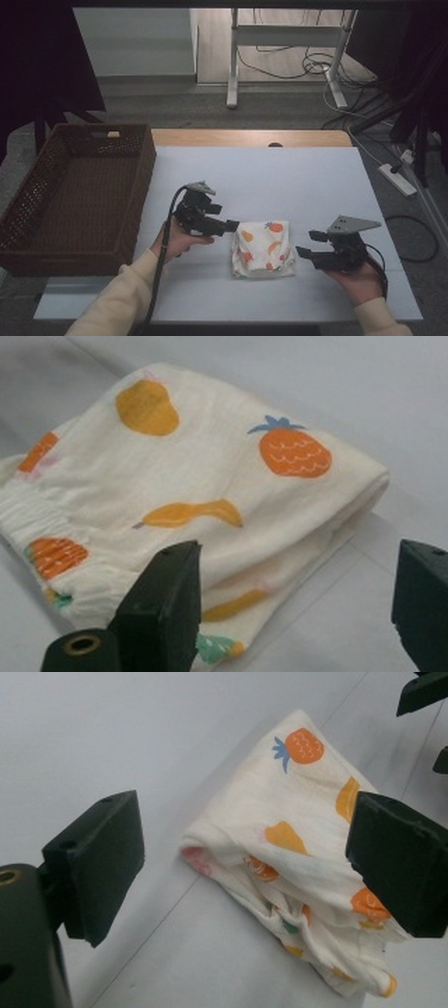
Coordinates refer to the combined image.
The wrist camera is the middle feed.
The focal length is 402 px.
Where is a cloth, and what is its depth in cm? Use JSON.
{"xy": [185, 501], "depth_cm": 16.8}
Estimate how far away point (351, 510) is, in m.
0.166
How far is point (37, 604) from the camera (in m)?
0.175
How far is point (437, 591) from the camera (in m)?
0.080
